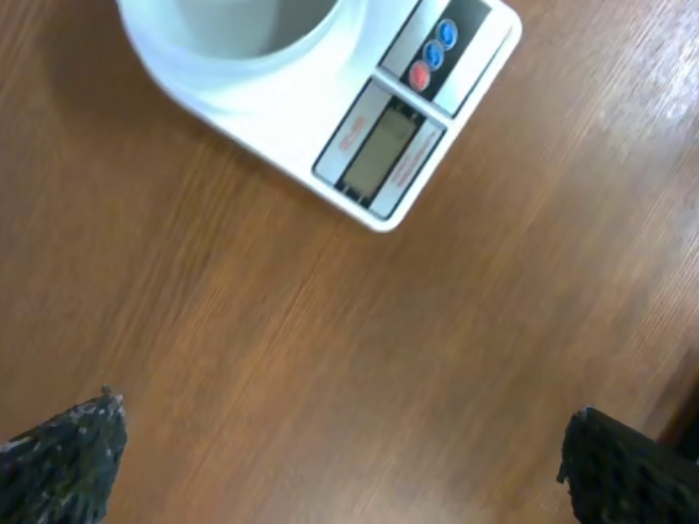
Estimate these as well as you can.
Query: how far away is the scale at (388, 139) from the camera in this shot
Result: approx. 11.1in
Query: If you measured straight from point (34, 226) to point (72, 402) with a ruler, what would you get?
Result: approx. 4.7in
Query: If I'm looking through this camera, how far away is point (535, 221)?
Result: approx. 11.8in
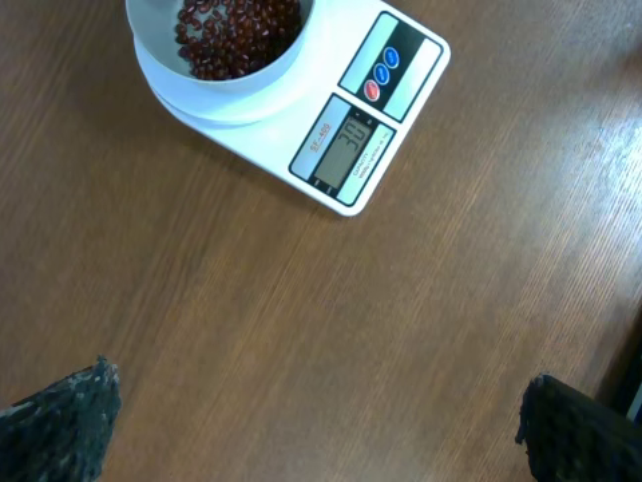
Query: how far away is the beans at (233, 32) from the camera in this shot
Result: approx. 11.7in
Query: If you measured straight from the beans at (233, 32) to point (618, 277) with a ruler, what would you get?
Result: approx. 13.0in
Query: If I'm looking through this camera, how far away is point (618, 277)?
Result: approx. 12.5in
